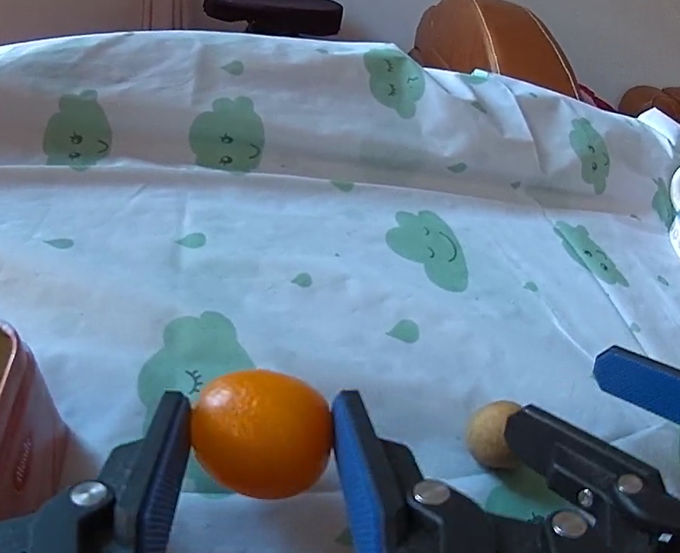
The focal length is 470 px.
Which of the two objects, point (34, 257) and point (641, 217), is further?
point (641, 217)

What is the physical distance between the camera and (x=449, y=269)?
0.239m

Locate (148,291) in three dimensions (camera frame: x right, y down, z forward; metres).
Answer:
(-0.078, 0.006, 0.181)

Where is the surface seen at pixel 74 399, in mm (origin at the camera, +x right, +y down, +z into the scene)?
(-89, 42, 138)

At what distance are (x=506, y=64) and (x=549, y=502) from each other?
3.906ft

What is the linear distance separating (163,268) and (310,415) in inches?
4.33

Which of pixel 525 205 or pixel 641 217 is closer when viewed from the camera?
pixel 525 205

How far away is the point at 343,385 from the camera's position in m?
0.168

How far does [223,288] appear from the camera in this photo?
0.627ft

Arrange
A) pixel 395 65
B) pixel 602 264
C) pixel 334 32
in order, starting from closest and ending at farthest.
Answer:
1. pixel 602 264
2. pixel 395 65
3. pixel 334 32

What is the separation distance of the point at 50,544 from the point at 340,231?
0.205 metres

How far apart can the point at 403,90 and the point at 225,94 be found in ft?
0.397

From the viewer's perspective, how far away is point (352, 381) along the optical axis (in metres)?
0.171

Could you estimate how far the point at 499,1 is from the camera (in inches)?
48.67

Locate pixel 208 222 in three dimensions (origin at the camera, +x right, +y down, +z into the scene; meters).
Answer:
(-0.064, -0.027, 0.222)

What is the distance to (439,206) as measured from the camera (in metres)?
0.285

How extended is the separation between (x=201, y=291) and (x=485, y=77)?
29.0cm

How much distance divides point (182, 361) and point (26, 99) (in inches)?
8.04

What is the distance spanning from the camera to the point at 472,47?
4.016 feet

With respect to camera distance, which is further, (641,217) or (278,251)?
(641,217)

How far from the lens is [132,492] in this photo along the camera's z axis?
0.241 feet

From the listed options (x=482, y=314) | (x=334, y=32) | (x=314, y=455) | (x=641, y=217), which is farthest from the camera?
(x=334, y=32)

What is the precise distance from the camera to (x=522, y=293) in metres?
0.235
